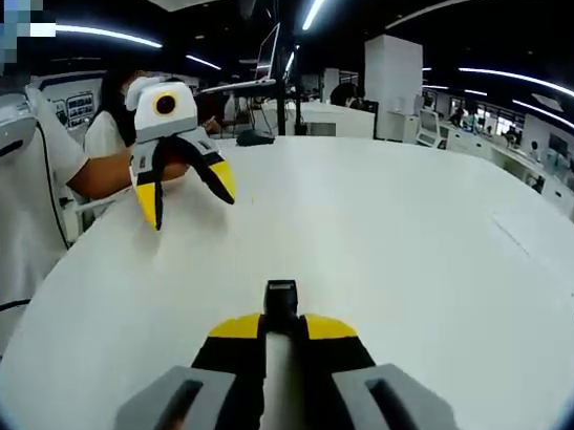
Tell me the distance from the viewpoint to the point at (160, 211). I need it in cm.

Approximately 18.7 cm.

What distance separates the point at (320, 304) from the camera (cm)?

13.9 cm or so.

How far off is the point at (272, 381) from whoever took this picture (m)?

Looks like 0.093 m.

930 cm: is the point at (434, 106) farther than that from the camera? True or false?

False.

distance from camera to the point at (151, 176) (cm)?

About 19.1 cm.

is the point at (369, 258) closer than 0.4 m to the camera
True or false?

True.

